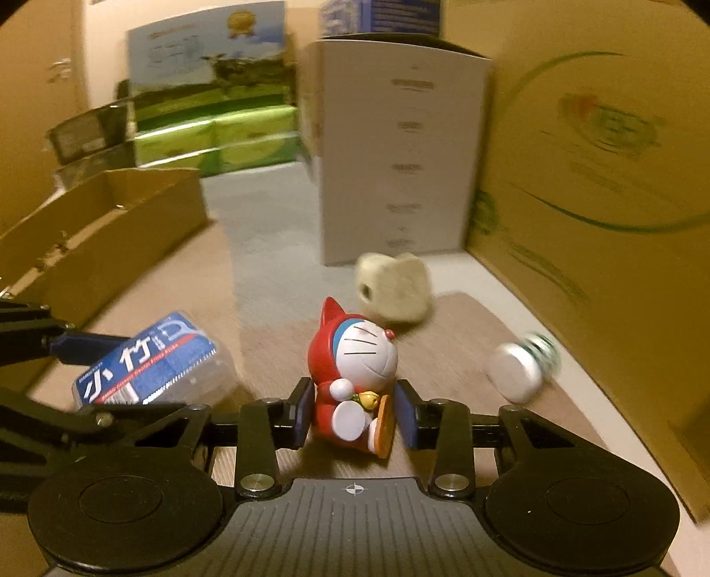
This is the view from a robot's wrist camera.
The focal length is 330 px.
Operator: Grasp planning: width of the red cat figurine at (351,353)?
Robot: The red cat figurine at (351,353): about 34 mm.
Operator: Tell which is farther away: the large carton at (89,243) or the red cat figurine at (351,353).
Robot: I think the large carton.
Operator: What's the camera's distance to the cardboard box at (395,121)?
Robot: The cardboard box at (395,121) sits about 207 mm away.
